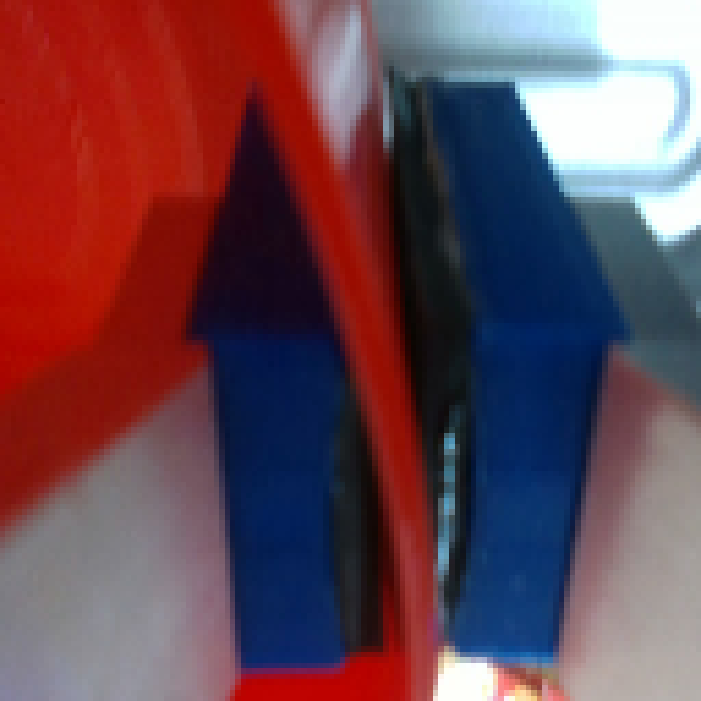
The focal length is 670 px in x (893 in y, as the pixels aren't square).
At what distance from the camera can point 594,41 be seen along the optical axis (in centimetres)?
22.9

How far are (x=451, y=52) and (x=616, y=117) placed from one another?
6.0 centimetres

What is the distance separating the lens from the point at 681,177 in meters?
0.242

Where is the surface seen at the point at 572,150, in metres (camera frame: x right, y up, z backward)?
(0.077, 0.052, -0.239)

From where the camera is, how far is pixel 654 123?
237mm

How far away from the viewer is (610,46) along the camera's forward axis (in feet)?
0.752

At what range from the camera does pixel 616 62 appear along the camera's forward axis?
23.1 centimetres

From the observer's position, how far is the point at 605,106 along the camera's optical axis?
0.771 feet

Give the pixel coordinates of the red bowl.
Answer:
(139,249)

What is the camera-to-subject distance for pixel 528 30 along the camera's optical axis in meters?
0.227

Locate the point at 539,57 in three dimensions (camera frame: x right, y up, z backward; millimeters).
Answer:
(63, 74, -230)

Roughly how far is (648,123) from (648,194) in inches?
0.74

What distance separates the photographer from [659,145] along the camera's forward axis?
0.239m
